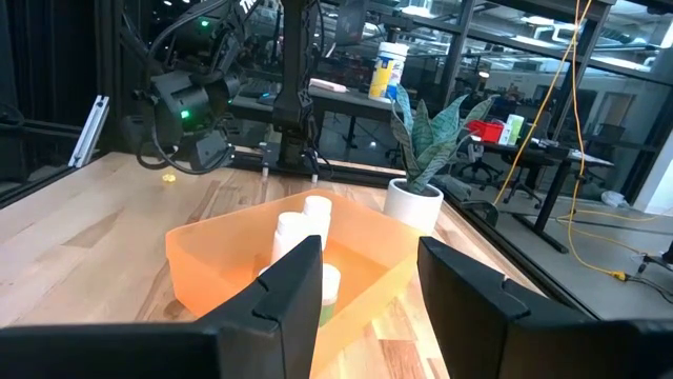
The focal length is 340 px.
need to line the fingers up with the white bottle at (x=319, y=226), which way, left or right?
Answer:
left
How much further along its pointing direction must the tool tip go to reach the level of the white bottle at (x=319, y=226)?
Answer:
10.3in
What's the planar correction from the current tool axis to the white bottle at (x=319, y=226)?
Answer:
left: 1.5in and down: 4.9in
